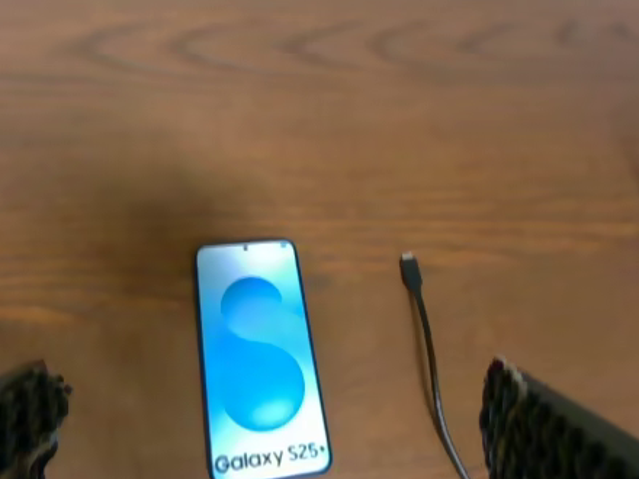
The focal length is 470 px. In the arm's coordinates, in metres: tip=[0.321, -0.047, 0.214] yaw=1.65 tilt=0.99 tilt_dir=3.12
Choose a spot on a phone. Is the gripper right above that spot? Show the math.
Phone: pixel (262, 391)
Going straight down, the gripper lands at: (217, 463)
Gap right in the picture ~ 0.025 m
Gap up in the picture ~ 0.041 m
Picture right, in the arm's axes = (cos(yaw), sin(yaw)) = (cos(1.65), sin(1.65)) = (-0.079, 0.997)
Picture up, in the arm's axes = (-sin(yaw), cos(yaw)) = (-0.997, -0.079)
Move = gap right * picture right + gap up * picture up = 0.025 * (-0.079, 0.997) + 0.041 * (-0.997, -0.079) = (-0.043, 0.022) m
New position = tip + move = (0.321, -0.047) + (-0.043, 0.022) = (0.278, -0.025) m
Distance to move = sqrt((-0.043)**2 + 0.022**2) = 0.048 m
Lined up (within 0.02 m)? 0.048 >= 0.02, so no
